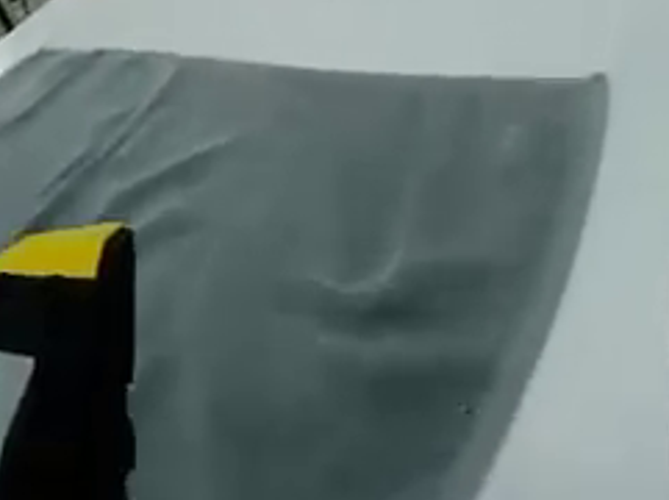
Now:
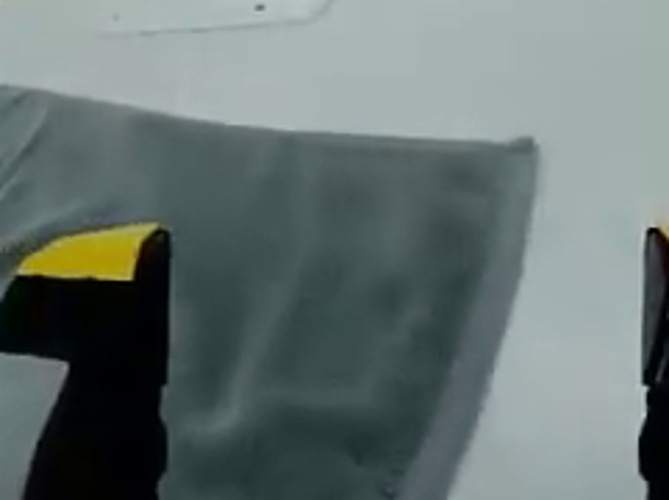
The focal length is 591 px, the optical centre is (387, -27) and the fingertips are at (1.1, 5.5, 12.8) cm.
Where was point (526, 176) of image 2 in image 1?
[600, 112]
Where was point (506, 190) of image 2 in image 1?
[583, 124]
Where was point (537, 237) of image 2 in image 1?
[604, 173]
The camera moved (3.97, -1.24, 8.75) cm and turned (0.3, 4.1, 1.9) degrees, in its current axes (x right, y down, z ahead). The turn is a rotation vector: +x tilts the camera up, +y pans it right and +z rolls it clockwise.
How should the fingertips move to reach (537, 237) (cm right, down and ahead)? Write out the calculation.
In image 1: (604, 173)
Lens distortion: too large to triangulate
Estimated depth ≈ 19.8 cm
Right of the camera ≈ 5.5 cm
Down from the camera ≈ 9.8 cm
Offset = (right, down, depth) - fingertips = (5.5, 9.8, 19.8) - (1.1, 5.5, 12.8) = (4.4, 4.3, 7.0) cm
Between the fingers? no
